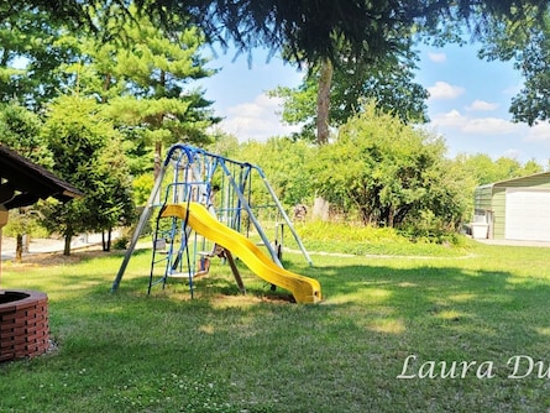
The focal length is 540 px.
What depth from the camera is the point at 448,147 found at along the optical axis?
1657 cm

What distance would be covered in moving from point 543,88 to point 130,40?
56.8 feet

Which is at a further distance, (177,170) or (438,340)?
(177,170)

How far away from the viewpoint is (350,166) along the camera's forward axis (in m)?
16.5

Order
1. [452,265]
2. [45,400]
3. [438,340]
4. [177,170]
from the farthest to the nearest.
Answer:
[452,265] → [177,170] → [438,340] → [45,400]

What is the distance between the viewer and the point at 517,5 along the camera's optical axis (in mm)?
3208

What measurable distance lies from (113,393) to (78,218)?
8.40 metres

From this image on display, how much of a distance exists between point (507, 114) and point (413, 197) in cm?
676

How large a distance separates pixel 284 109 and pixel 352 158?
878 centimetres

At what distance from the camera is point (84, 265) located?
420 inches

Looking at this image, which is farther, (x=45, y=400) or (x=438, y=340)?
(x=438, y=340)

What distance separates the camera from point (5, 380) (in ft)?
11.8

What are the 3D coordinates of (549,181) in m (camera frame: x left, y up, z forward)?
(-11.39, 1.05, 22.44)

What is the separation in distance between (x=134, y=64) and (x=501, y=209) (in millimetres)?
15922

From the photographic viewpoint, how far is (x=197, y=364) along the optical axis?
13.3ft

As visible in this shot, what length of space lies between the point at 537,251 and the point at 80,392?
52.6 feet

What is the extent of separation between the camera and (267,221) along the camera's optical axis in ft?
75.6

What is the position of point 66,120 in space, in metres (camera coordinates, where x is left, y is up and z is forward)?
(4.37, 1.80, 11.17)

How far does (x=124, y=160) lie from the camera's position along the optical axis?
12168mm

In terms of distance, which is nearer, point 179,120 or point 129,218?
point 129,218

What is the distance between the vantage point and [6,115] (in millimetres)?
12887

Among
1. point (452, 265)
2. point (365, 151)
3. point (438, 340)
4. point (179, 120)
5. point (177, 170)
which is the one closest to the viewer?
point (438, 340)

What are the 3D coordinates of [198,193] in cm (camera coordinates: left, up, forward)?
(136, 23, 951)
